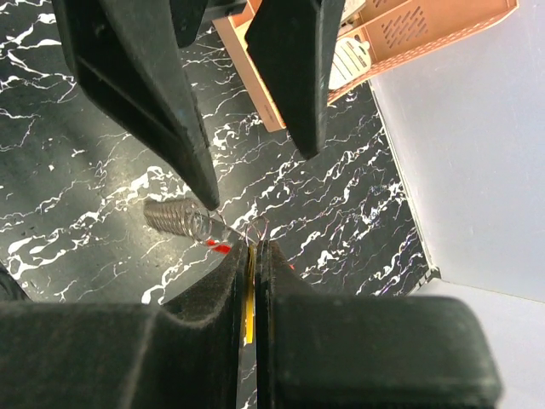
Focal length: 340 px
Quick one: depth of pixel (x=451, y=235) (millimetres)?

801 millimeters from the camera.

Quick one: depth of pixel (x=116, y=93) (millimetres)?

139 millimeters from the camera.

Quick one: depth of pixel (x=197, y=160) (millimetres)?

131 millimeters from the camera.

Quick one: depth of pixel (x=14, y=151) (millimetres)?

382 millimeters from the camera.

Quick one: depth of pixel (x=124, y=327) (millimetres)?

33 millimeters from the camera.

